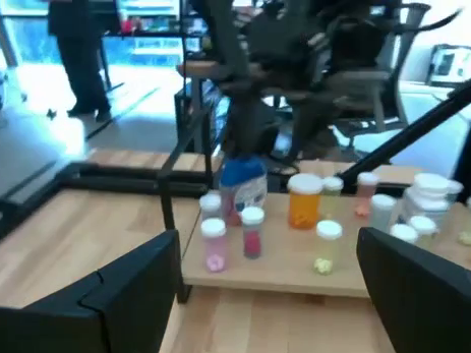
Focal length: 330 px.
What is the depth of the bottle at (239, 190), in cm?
46.6
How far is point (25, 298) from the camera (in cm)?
41.2
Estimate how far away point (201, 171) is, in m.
0.666
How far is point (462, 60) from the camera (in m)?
3.637
